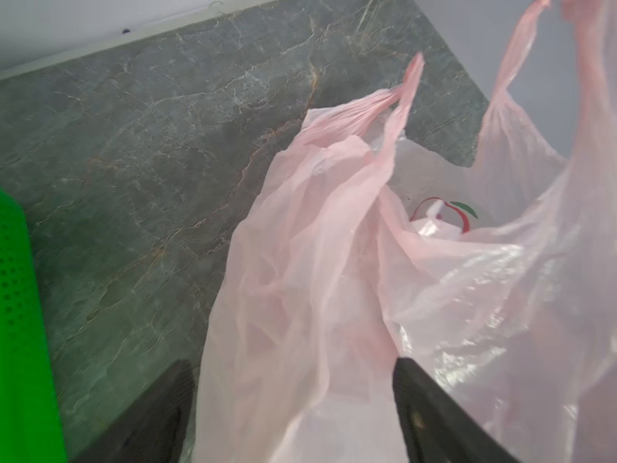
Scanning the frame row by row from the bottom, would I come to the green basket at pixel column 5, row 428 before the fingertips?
yes
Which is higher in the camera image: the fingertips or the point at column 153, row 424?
the fingertips
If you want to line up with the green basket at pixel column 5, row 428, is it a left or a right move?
left
